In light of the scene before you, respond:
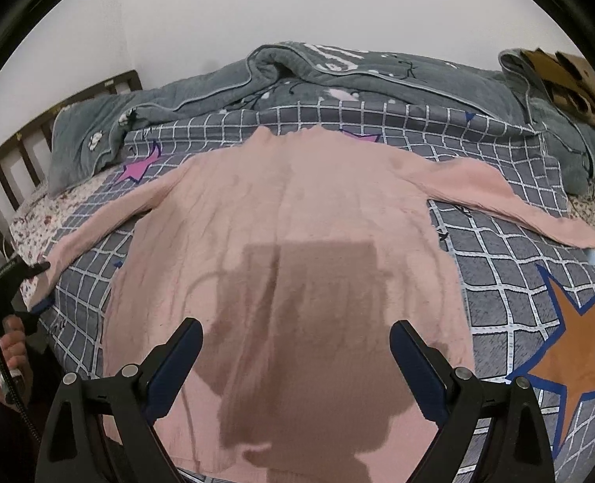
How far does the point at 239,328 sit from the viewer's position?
0.511 feet

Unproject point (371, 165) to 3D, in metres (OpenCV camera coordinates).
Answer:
(0.103, -0.106, 0.316)

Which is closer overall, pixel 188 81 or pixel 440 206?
pixel 440 206

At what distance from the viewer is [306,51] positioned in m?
0.441

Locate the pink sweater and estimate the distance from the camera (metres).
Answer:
(292, 239), 0.204 metres

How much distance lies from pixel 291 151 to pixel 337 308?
286 millimetres

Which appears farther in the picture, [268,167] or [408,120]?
[408,120]

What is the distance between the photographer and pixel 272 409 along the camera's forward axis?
0.401ft

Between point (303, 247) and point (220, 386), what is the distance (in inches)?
4.80

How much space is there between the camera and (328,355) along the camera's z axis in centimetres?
13.9

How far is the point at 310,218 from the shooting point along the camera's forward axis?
0.226 meters

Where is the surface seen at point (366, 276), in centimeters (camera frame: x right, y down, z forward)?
(4.9, 2.4, 16.6)

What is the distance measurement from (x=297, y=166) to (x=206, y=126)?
289mm

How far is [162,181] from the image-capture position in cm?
34.8

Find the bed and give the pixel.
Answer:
[499, 270]

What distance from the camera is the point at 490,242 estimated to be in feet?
0.619

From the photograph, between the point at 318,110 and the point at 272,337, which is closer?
the point at 272,337

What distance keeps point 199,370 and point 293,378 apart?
6.7 centimetres

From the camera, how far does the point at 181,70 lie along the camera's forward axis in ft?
2.602
